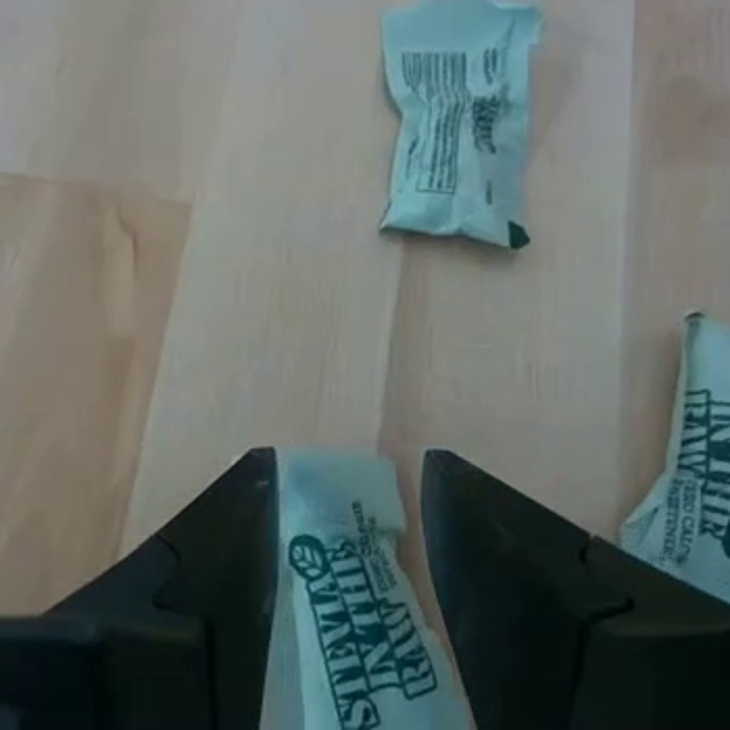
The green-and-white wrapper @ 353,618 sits 0.025 meters from the gripper's fingertips.
